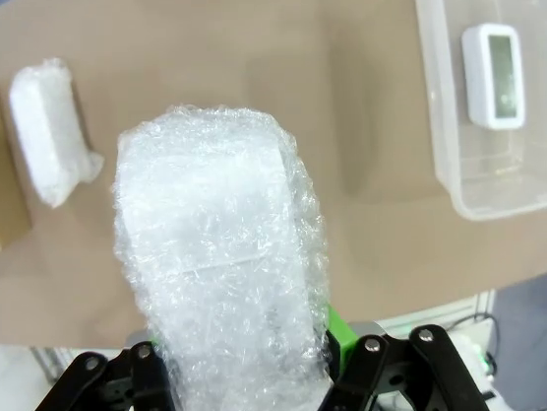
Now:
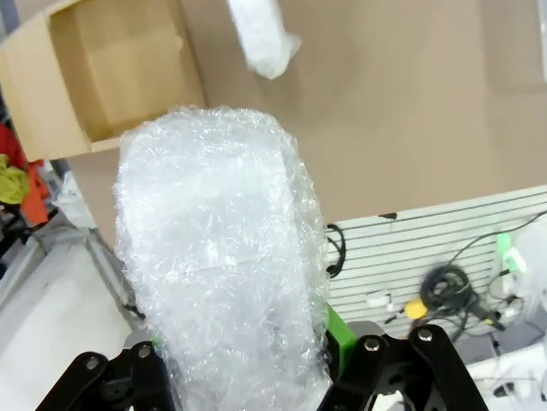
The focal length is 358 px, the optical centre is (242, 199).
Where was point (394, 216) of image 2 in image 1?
hidden
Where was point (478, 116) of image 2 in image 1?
[336, 236]
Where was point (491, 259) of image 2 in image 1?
hidden
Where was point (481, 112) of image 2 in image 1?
[340, 231]
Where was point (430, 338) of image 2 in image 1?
on the gripper
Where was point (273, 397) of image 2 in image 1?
moved
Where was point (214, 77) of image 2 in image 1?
[35, 194]
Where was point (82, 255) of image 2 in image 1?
hidden
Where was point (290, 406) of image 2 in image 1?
moved
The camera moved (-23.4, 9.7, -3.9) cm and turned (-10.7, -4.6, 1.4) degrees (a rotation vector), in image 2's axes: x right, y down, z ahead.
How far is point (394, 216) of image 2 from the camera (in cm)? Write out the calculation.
In image 1: hidden, so can't triangulate
Estimated depth ~ 75.2 cm
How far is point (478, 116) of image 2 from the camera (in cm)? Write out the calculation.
In image 1: (336, 236)
Lens distortion: too large to triangulate
Estimated depth ~ 50.3 cm
